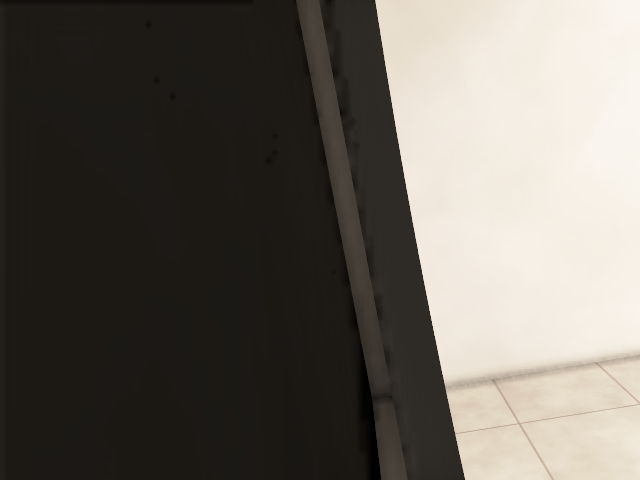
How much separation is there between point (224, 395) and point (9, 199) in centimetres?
12.9

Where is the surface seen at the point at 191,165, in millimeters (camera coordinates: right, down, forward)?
(-49, -28, 227)

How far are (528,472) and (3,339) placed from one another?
4.597 ft

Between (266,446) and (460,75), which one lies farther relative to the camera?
(460,75)

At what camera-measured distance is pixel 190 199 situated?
8.55 inches

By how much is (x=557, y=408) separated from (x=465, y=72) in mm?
912

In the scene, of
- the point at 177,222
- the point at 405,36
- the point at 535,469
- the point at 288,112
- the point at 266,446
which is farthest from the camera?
the point at 405,36

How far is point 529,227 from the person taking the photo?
5.540 ft

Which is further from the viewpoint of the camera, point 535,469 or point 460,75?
point 460,75

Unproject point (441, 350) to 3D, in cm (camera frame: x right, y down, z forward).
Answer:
(35.6, 32.4, 176.4)

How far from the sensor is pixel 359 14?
2.7cm

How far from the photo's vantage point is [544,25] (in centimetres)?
158.9

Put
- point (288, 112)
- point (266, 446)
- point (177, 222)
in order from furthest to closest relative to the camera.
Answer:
point (288, 112)
point (266, 446)
point (177, 222)

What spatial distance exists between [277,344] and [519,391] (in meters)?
1.492

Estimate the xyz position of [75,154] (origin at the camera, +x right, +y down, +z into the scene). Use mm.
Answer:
(-54, -19, 132)

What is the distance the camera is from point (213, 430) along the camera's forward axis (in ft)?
0.636

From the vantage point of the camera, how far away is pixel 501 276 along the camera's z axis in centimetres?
171.7

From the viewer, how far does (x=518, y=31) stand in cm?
159.4

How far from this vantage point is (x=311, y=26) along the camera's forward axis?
1.611 metres

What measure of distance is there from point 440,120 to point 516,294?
543 millimetres

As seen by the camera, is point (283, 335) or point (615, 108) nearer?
point (283, 335)

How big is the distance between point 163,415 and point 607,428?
1501 mm

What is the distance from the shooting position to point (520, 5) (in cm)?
158.2
